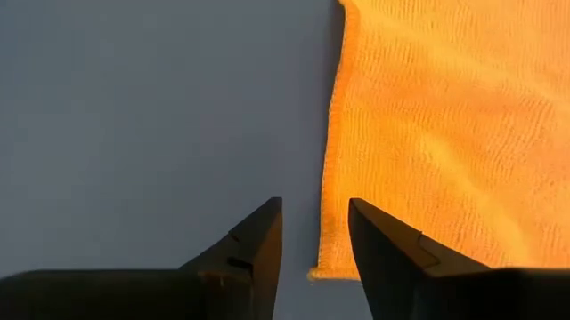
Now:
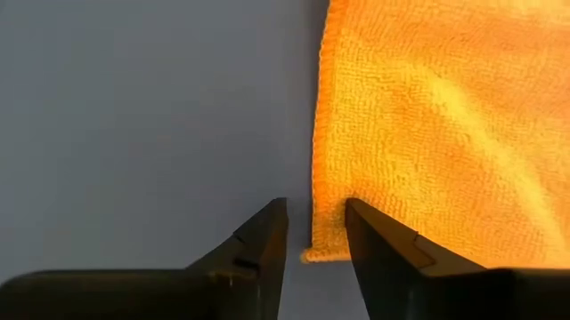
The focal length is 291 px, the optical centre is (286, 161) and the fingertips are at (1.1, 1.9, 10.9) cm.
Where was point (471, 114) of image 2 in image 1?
[454, 161]
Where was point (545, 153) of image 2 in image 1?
[521, 197]
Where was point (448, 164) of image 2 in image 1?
[434, 204]
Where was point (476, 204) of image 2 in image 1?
[460, 237]
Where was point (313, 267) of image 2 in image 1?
[318, 286]
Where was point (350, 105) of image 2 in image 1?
[353, 151]
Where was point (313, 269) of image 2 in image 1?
[318, 291]
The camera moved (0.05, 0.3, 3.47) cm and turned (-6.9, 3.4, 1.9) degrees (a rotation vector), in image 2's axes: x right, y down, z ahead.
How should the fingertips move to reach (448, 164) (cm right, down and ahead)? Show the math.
Same point in image 1: (434, 204)
Lens distortion: small
Corrected for the turn = (434, 204) rotated by (6.9, -3.4, -1.9) degrees = (412, 164)
Shift in x = 412 - 448 = -36 px
Pixels from centre = 412 - 286 = 126 px
Depth = (focal length · move right - pixels from centre · move ahead) / shift = (291 · 0.05 - 126 · 3.47) / (-36) = (14.55 - 437.22) / (-36) = -422.67 / (-36) = 11.7 cm
Right of the camera = (x - centre x) · depth / focal length = (448 - 286) · 11.7 / 291 = 6.5 cm
Down from the camera = (y - centre y) · depth / focal length = (164 - 161) · 11.7 / 291 = 0.1 cm
Offset = (right, down, depth) - fingertips = (6.5, 0.1, 11.7) - (1.1, 1.9, 10.9) = (5.4, -1.8, 0.8) cm
Between the fingers? no
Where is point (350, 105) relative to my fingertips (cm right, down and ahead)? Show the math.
Same point in image 1: (353, 151)
Lens distortion: small
Corrected for the turn = (353, 151) rotated by (6.9, -3.4, -1.9) degrees = (335, 114)
Shift in x = 335 - 350 = -15 px
Pixels from centre = 335 - 286 = 49 px
Depth = (focal length · move right - pixels from centre · move ahead) / shift = (291 · 0.05 - 49 · 3.47) / (-15) = (14.55 - 170.03) / (-15) = -155.48 / (-15) = 10.4 cm
Right of the camera = (x - centre x) · depth / focal length = (350 - 286) · 10.4 / 291 = 2.3 cm
Down from the camera = (y - centre y) · depth / focal length = (105 - 161) · 10.4 / 291 = -2.0 cm
Offset = (right, down, depth) - fingertips = (2.3, -2.0, 10.4) - (1.1, 1.9, 10.9) = (1.2, -3.9, -0.5) cm
Between the fingers? no
